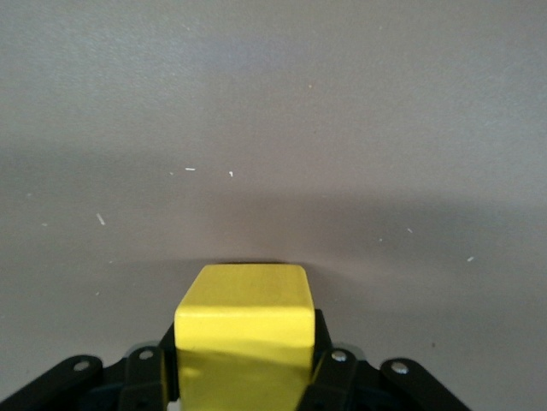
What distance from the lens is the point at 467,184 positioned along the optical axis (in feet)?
0.54

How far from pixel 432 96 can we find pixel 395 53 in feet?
0.09

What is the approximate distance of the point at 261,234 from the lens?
170 mm

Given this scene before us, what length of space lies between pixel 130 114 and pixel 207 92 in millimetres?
39

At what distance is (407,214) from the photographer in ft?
0.55

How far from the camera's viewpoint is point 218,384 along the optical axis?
4.90 inches

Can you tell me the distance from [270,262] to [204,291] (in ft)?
0.15

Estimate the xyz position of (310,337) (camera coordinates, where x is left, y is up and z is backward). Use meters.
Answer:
(-0.013, -0.048, -0.122)

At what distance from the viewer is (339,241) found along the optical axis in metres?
0.17

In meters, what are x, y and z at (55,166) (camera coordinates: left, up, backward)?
(0.110, 0.020, -0.165)

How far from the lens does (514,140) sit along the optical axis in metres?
0.16

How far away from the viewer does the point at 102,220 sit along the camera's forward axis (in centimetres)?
17.0

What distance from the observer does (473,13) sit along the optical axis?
5.81 inches

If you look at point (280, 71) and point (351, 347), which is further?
point (280, 71)

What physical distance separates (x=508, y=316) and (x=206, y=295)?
163 mm

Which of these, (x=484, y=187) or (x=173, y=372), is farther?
(x=484, y=187)

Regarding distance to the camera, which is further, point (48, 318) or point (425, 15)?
point (48, 318)
